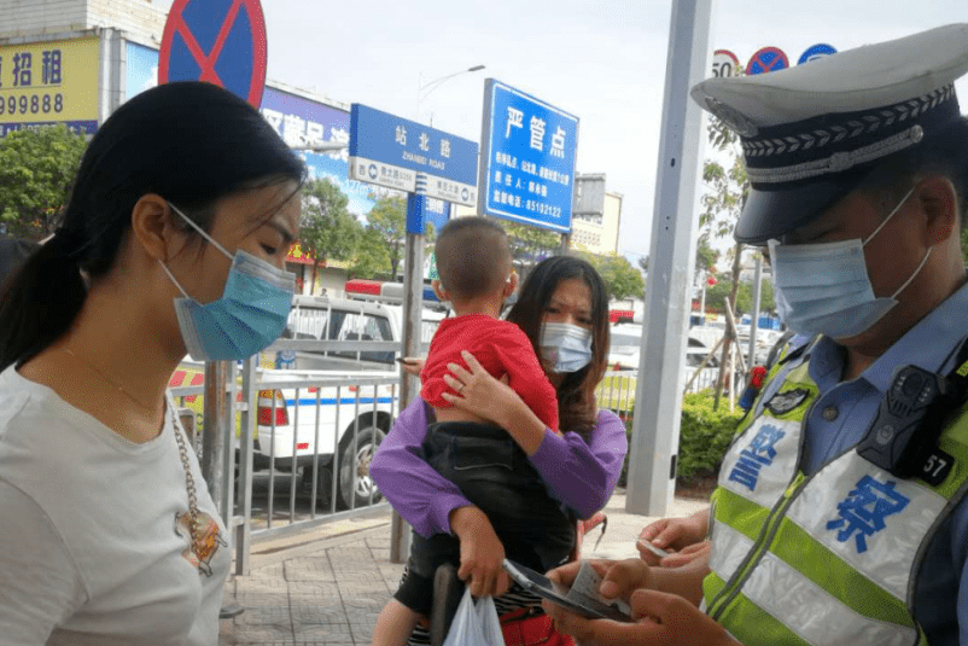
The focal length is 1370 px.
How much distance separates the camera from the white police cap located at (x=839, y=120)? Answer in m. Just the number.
1.27

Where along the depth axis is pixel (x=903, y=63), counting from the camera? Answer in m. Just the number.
1.25

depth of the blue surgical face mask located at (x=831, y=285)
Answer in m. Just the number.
1.32

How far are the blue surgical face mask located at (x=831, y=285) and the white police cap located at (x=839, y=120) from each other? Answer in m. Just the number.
0.16

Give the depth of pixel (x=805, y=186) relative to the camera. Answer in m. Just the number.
1.31

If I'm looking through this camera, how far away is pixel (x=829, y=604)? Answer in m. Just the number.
1.23

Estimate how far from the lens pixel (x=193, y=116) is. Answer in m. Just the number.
1.27

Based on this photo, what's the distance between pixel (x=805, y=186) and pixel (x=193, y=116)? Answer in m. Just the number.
0.58

